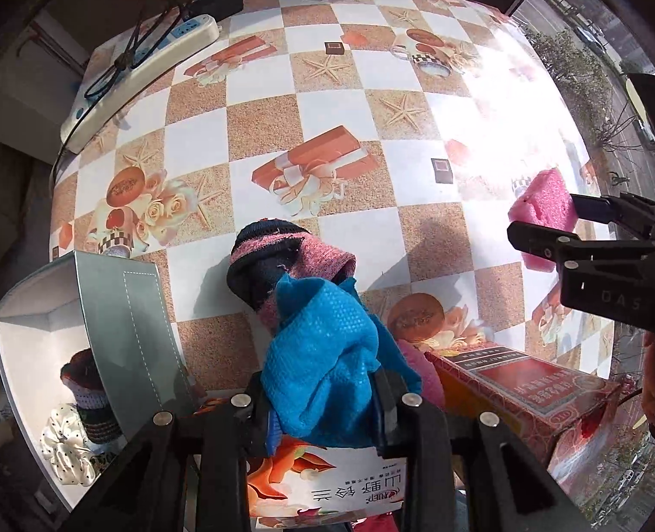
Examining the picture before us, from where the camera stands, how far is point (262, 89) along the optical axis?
20.5cm

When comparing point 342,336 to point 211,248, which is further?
point 211,248

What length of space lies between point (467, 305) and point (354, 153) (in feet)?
0.539

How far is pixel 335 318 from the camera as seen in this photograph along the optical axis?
0.077m

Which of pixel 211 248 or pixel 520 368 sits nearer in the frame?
pixel 520 368

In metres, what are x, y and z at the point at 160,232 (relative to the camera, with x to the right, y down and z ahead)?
(-0.143, -0.031, 0.194)

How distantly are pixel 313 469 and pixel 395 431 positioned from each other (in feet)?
0.349

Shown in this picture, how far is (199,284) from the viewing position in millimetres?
194

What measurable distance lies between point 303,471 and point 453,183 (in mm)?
257

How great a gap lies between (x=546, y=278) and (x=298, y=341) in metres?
0.289

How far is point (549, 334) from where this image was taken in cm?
21.5

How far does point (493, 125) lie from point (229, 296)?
12.58 inches

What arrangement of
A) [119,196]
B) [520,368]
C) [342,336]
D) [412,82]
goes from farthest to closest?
[412,82]
[119,196]
[520,368]
[342,336]

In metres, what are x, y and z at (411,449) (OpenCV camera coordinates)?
(0.024, 0.051, 0.058)

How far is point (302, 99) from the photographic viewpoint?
0.682ft

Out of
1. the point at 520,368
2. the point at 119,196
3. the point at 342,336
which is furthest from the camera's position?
the point at 119,196

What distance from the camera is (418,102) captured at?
21.6cm

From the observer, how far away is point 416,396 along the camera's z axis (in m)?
0.076

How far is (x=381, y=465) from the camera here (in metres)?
0.133

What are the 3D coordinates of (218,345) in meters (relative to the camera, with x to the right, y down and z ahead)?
(-0.088, 0.063, 0.193)

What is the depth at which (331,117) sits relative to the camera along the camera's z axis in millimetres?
209

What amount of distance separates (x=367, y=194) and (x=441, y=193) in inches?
2.72
